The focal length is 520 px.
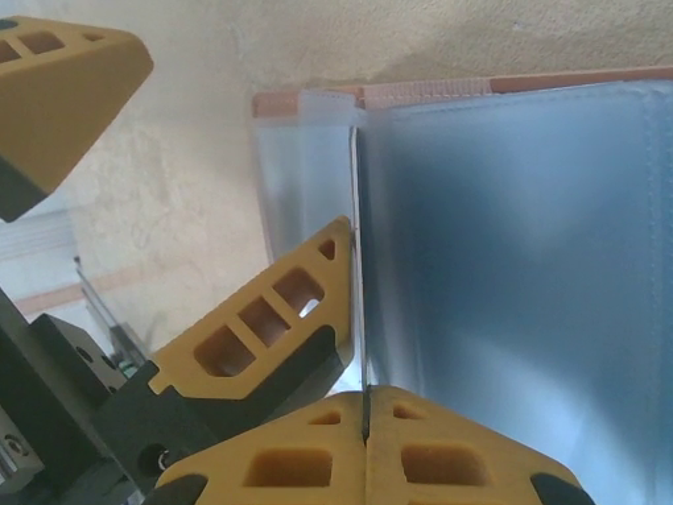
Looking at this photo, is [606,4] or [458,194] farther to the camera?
[458,194]

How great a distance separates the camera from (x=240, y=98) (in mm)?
194

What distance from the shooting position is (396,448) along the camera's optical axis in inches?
2.78

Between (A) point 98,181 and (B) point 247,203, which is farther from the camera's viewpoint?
(A) point 98,181

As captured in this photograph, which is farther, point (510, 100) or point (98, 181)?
point (98, 181)

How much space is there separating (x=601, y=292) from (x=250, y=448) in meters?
0.07

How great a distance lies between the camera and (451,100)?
10.9 cm

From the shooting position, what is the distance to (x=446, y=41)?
10.8cm

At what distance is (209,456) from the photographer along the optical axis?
0.231 ft

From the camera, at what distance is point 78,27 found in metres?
0.17

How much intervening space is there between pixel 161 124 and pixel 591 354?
0.25 meters

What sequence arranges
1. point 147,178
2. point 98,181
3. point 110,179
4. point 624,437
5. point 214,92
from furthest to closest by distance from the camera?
point 98,181 → point 110,179 → point 147,178 → point 214,92 → point 624,437

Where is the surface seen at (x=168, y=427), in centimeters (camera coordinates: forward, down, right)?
(10.4, 3.4, -3.2)

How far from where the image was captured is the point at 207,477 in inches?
2.57

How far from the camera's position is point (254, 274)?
0.23 metres

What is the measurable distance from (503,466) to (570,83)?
64 mm

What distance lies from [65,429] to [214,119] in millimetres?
136

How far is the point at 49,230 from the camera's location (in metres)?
0.73

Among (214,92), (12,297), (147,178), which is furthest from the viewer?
(12,297)

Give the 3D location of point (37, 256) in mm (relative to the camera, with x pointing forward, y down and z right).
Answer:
(728, 5, -406)

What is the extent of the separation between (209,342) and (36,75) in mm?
103

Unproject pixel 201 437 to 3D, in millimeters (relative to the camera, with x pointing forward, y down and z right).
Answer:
(103, 35, -26)
